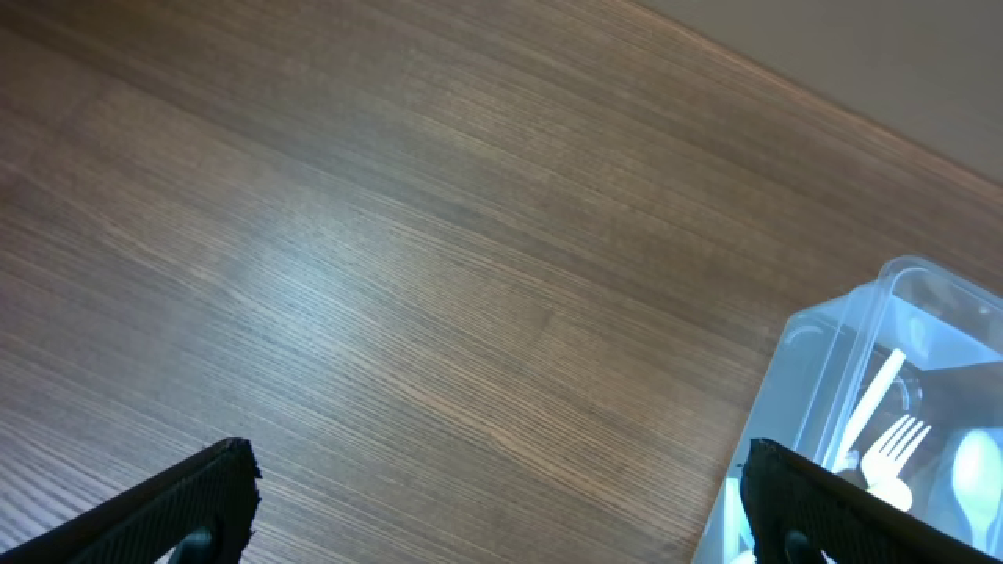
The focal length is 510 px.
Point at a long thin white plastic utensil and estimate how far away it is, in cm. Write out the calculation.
Location: (879, 386)
Opposite edges: (837, 455), (901, 351)
Size in pixels = sqrt((901 - 837)**2 + (455 - 351)**2) = 122 px
True size ~ 8.9 cm
Depth = focal length * true size / size in pixels = 510 * 8.9 / 122 = 37.2 cm
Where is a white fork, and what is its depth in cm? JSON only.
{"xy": [886, 456], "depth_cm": 34.8}
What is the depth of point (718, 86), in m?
0.418
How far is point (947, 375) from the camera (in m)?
0.348
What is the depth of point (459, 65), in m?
0.399
